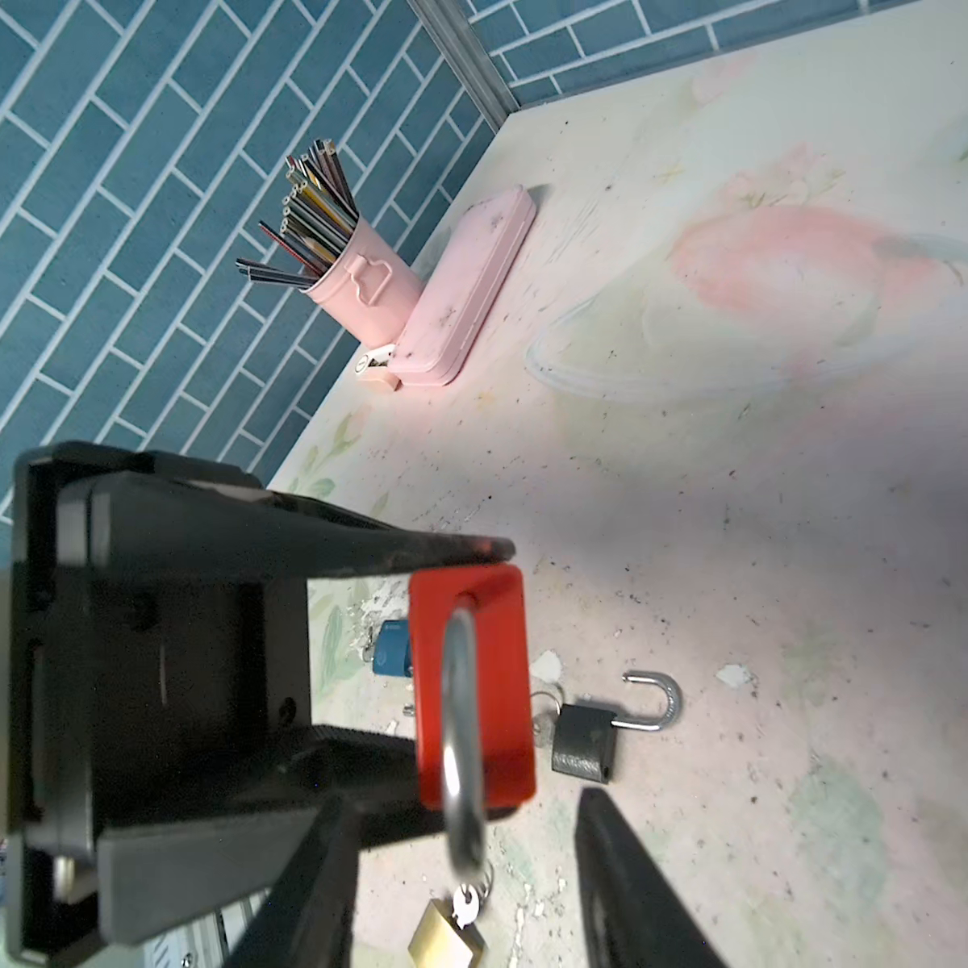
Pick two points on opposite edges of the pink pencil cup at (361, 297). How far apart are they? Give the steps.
True size ≈ 8.7 cm
Edges: (339, 323), (399, 256)
Size in the image = sqrt((399 - 339)^2 + (323 - 256)^2) = 90 px
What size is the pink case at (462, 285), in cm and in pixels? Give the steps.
True size ≈ 20.5 cm
Edges: (413, 385), (511, 189)
Size in the image = sqrt((511 - 413)^2 + (385 - 189)^2) = 219 px
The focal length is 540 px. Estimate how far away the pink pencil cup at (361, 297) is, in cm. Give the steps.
Depth = focal length * true size / size in the image = 540 * 8.7 / 90 = 52.2 cm
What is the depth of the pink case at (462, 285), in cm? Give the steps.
Depth = focal length * true size / size in the image = 540 * 20.5 / 219 = 50.5 cm
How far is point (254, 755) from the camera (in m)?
0.138
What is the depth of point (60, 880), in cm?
11.2
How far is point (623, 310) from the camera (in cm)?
40.1
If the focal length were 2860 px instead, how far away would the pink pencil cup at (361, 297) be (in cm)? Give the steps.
Depth = focal length * true size / size in the image = 2860 * 8.7 / 90 = 276.5 cm
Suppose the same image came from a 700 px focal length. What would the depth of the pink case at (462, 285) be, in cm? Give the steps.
Depth = focal length * true size / size in the image = 700 * 20.5 / 219 = 65.5 cm
